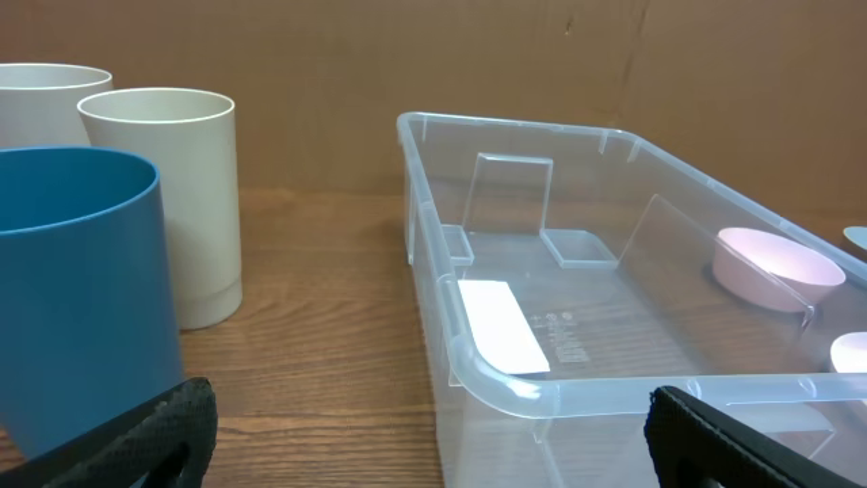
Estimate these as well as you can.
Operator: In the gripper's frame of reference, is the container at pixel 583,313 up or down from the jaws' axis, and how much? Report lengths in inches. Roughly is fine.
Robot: 6 in down
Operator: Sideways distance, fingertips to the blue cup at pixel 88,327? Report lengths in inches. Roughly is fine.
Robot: 6 in left
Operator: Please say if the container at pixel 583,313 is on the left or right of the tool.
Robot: right
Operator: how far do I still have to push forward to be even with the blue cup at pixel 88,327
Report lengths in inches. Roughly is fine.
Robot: 3 in
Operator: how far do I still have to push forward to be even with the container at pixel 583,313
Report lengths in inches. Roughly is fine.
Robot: 10 in
